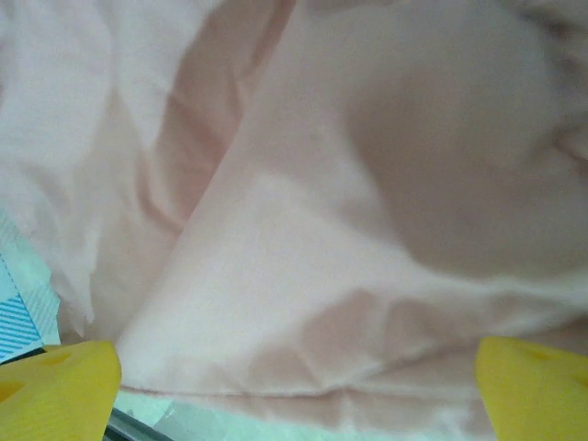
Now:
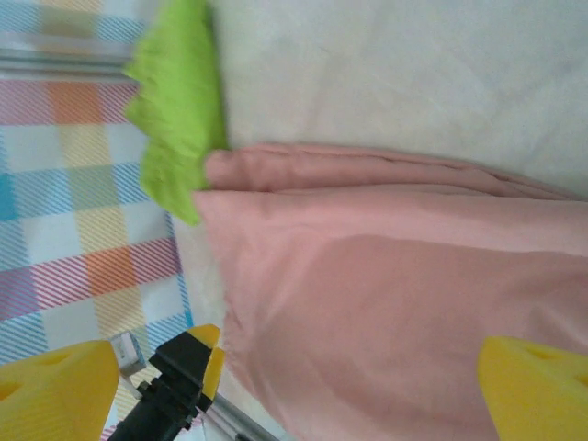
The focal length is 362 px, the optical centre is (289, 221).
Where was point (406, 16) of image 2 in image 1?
out of view
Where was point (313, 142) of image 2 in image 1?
out of view
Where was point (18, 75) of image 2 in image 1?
out of view
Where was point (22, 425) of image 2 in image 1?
on the gripper
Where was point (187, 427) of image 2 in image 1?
out of view
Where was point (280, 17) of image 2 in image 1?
out of view
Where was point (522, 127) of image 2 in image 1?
out of view
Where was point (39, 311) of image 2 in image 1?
out of view
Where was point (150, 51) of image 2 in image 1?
out of view
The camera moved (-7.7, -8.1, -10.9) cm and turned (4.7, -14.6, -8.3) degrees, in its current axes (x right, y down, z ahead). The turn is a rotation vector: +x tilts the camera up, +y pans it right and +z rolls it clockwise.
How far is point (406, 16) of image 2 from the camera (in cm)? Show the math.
In image 1: out of view, so can't triangulate
Depth by eye: about 24.0 cm
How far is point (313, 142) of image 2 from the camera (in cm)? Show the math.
In image 1: out of view, so can't triangulate
Depth by eye: about 33.9 cm
